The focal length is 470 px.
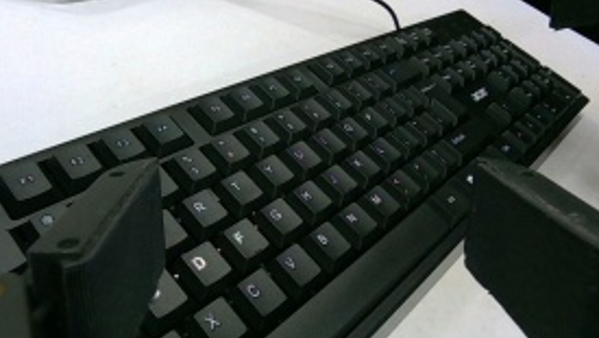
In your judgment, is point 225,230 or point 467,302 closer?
point 225,230

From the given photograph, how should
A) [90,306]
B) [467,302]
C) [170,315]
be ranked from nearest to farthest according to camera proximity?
[90,306] < [170,315] < [467,302]

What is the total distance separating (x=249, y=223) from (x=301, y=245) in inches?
0.88

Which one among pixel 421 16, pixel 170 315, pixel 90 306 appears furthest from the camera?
pixel 421 16

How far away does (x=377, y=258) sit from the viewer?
0.191 meters

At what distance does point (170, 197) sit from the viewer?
0.570 ft

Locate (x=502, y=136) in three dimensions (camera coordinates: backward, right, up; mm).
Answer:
(-288, 121, 20)

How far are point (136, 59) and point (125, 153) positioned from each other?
3.78 inches

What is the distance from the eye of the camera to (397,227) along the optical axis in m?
0.205

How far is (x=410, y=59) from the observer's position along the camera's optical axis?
1.028ft

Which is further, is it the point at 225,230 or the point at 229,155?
the point at 229,155

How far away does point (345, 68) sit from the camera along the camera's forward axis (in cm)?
27.5

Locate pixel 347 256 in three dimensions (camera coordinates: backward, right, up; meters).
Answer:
(-0.187, 0.018, -0.034)

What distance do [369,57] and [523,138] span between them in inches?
4.23

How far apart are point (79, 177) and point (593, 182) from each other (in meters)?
0.321

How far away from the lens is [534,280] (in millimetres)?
82

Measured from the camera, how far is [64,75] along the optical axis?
228 millimetres

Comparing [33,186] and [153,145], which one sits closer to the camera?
[33,186]

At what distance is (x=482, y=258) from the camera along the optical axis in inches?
3.78

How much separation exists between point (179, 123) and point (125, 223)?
13.3 cm

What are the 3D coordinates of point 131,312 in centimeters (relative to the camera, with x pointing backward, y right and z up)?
(-7.7, -2.8, -2.4)

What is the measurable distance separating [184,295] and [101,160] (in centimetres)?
6.4

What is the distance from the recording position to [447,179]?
0.245 meters
